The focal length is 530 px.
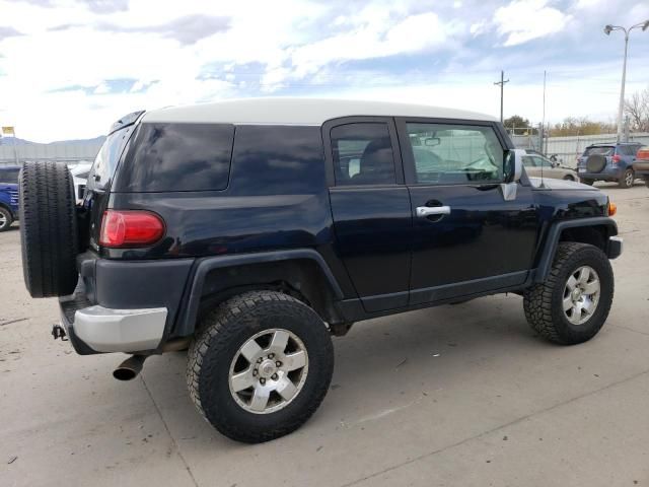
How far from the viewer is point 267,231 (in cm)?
289

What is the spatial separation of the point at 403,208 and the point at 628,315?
301 centimetres

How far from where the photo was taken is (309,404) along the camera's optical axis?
10.1 ft

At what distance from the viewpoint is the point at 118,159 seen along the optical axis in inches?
109

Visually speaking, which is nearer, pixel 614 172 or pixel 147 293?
pixel 147 293

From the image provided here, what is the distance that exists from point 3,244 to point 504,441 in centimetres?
1049

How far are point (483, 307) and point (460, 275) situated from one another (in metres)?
1.90

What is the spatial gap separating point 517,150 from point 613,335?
1884 mm

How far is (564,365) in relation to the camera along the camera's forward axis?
12.8 ft

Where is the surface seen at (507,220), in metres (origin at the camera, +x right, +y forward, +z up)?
(1.31, 3.79, 0.16)

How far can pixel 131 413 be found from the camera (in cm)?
340

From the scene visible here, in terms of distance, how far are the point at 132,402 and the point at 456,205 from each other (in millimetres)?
2533

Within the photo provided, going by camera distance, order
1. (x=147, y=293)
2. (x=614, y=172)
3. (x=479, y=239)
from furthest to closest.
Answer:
(x=614, y=172) > (x=479, y=239) > (x=147, y=293)

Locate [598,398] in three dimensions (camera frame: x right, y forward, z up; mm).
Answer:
(1744, 3379, -983)

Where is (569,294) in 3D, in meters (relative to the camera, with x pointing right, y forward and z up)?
(1.92, 4.18, -0.40)

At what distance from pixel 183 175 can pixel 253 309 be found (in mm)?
798

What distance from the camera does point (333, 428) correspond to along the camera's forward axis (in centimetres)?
315

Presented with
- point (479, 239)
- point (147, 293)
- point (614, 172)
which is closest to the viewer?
point (147, 293)

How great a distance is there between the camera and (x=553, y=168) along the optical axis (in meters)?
17.4

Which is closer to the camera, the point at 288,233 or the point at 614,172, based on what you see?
the point at 288,233

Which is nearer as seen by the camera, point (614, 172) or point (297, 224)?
point (297, 224)

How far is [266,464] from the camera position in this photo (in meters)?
2.81

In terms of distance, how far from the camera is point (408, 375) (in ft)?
12.7
